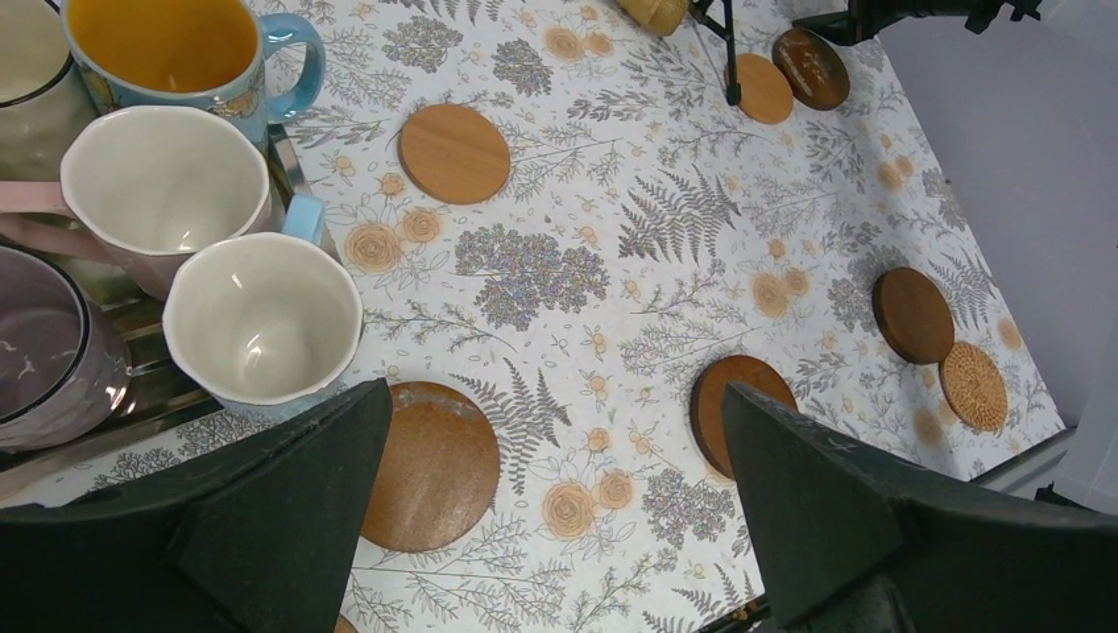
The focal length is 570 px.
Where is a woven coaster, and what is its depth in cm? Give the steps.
Location: (972, 381)
Opposite edges: (959, 342), (988, 430)
Size in the image = sqrt((988 - 959)^2 + (430 - 342)^2) = 93 px
Physical size ≈ 10.0 cm
Distance = focal length * physical size / size in the image = 570 * 10.0 / 93 = 61.3 cm
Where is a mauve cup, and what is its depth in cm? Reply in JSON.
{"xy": [44, 332], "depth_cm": 32.1}
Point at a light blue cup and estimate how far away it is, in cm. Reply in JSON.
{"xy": [261, 310], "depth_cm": 29.9}
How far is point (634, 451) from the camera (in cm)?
44.4
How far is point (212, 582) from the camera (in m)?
0.07
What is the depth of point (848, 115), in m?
0.69
